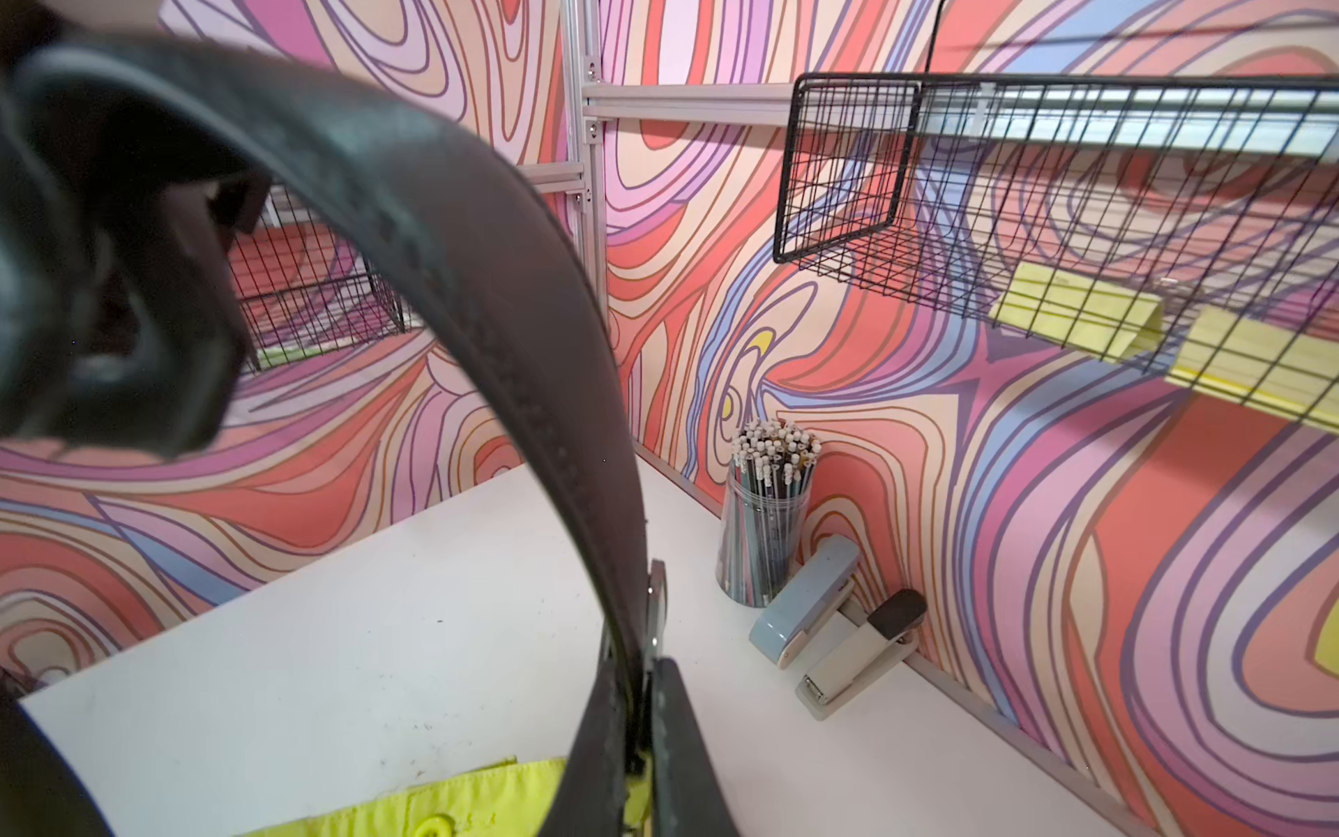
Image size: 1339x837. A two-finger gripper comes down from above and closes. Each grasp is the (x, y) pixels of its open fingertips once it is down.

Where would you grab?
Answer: [[844, 619], [896, 677]]

